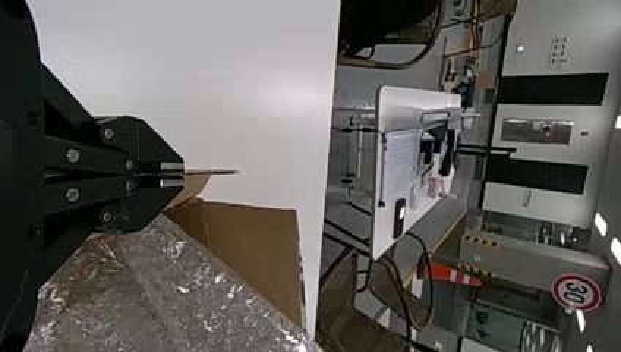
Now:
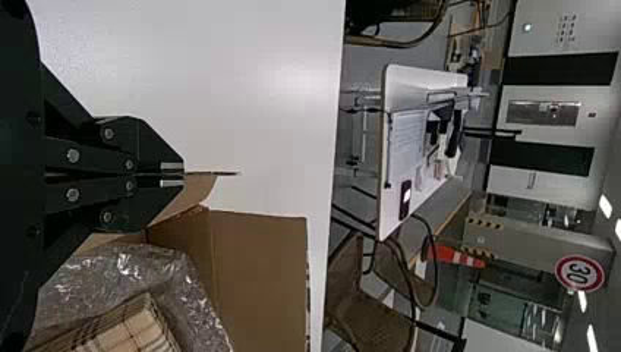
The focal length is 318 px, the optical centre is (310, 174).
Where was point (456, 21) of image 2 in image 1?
[450, 42]
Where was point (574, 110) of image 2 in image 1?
[567, 129]
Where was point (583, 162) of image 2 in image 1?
[577, 179]
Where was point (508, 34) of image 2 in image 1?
[502, 55]
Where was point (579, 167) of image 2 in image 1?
[573, 185]
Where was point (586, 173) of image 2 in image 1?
[580, 191]
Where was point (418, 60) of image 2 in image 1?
[412, 81]
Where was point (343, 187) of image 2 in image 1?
[337, 203]
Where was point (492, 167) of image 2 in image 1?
[488, 185]
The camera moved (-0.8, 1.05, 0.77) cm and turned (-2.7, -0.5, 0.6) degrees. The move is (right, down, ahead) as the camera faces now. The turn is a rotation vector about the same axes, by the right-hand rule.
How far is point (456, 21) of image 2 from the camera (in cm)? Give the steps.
In image 1: (450, 42)
Lens distortion: small
Without the rotation = (450, 42) rotated by (2.7, 0.5, -0.6) degrees = (455, 22)
Shift in x = 455 − 456 = -1 px, too small to triangulate
Depth ≈ 403.4 cm
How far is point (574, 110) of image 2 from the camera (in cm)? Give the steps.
In image 1: (567, 129)
Lens distortion: small
Without the rotation = (567, 129) rotated by (2.7, 0.5, -0.6) degrees = (573, 110)
Shift in x = 573 − 574 = -1 px, too small to triangulate
Depth ≈ 773.7 cm
